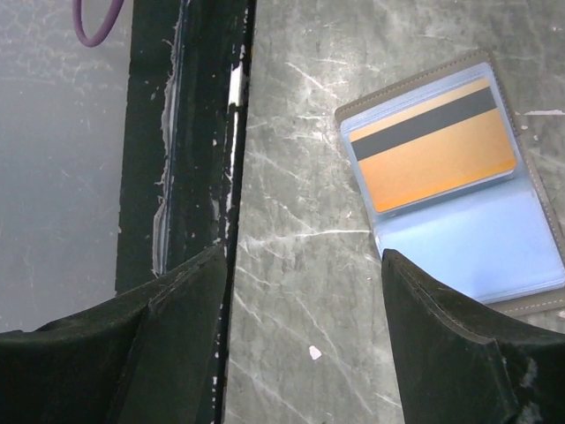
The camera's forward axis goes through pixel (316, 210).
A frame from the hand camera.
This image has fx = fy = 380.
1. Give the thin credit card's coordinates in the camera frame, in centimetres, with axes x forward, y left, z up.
(22.8, -7.1, 3.6)
